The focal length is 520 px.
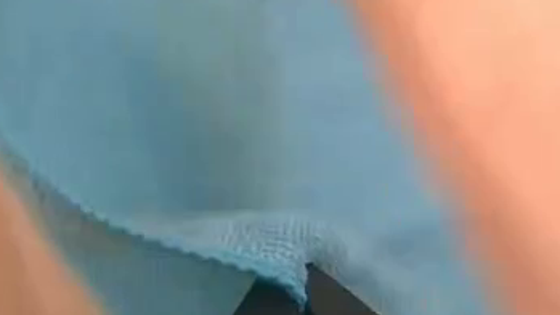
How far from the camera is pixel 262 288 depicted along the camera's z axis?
0.088 meters

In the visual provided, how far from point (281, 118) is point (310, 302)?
0.169 meters

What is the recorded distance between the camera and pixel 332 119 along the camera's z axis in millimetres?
254

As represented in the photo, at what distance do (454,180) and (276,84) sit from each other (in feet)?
0.317

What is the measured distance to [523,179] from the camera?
26.3 centimetres

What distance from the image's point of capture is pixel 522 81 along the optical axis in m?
0.286

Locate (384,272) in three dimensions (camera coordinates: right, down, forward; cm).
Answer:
(4.5, 5.1, 23.0)

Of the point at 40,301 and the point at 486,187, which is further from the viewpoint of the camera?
the point at 486,187

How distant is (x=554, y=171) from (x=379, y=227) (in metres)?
0.099

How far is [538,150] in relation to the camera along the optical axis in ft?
0.891

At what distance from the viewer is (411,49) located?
0.280m

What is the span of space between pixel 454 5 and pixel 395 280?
0.158 meters

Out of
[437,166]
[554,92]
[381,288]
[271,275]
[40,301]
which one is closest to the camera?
[271,275]

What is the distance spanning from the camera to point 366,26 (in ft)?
0.915

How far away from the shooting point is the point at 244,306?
8.1 cm

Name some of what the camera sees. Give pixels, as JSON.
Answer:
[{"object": "blue towel", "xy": [186, 110]}]

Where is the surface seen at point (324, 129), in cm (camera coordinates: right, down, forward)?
(2.1, -1.3, 25.1)
